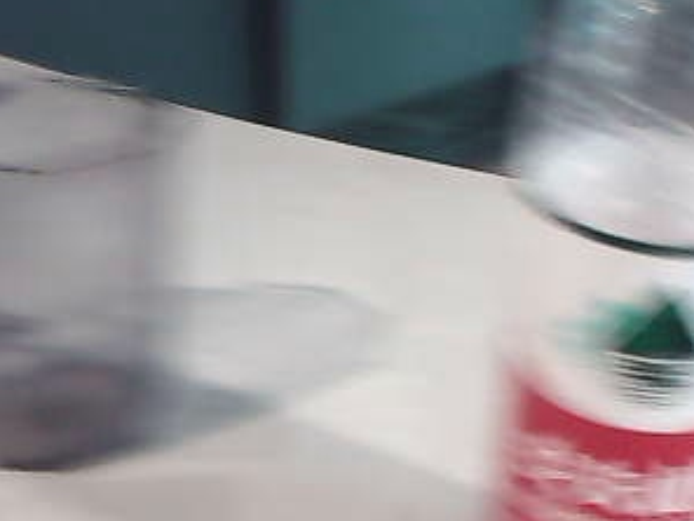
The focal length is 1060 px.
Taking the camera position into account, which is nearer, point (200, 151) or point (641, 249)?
point (641, 249)

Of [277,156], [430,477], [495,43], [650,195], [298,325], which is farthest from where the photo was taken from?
[495,43]

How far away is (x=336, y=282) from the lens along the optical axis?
0.452 metres

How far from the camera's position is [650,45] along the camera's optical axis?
0.620 feet

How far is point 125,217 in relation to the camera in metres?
0.314

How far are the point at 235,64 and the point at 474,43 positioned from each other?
0.804 metres

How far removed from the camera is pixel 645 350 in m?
0.202

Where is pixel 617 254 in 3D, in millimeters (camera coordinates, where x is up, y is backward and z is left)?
(1, -198, -51)

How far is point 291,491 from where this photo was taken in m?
0.329

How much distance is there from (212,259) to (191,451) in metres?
0.138

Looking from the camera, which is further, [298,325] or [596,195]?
[298,325]

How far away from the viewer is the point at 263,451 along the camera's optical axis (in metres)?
0.348

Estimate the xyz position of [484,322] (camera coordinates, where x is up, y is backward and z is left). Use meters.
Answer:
(-0.025, -0.422, -0.054)

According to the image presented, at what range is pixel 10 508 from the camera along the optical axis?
32.6cm

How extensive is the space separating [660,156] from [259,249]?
30.3 centimetres

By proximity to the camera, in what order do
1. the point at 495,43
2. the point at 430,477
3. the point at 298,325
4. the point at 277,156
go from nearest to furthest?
the point at 430,477 → the point at 298,325 → the point at 277,156 → the point at 495,43

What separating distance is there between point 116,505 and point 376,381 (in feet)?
0.333

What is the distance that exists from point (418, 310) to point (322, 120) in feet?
6.374

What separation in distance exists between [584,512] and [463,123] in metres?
2.597

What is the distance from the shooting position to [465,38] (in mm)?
2663

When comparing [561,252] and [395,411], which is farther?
[395,411]

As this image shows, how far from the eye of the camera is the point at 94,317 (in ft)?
1.057

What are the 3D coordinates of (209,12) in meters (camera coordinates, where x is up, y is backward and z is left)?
(0.456, -2.033, 0.249)
